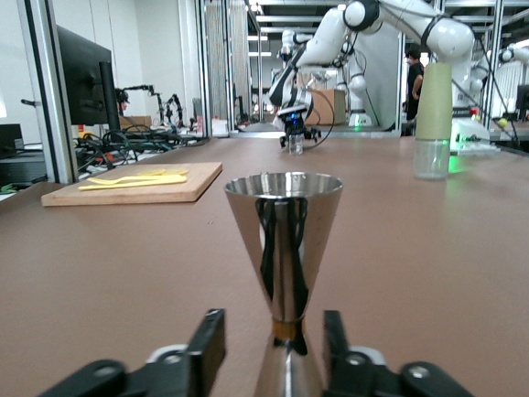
planar TCP move to the metal jigger seen at (285, 245): Right: 0.7 cm and up: 4.8 cm.
